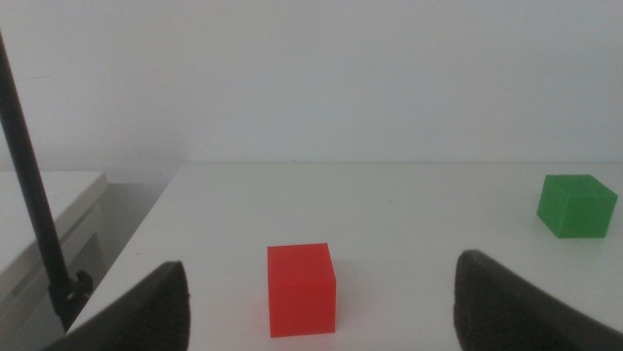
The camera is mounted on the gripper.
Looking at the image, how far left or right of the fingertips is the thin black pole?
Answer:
left by 0.282 m
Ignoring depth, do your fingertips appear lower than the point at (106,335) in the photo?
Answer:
no
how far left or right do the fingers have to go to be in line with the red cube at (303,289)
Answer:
left by 0.010 m
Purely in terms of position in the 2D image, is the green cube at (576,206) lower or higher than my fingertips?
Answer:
higher
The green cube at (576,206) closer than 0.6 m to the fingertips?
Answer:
yes
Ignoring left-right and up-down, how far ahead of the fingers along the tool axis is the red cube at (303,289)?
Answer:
0.183 m
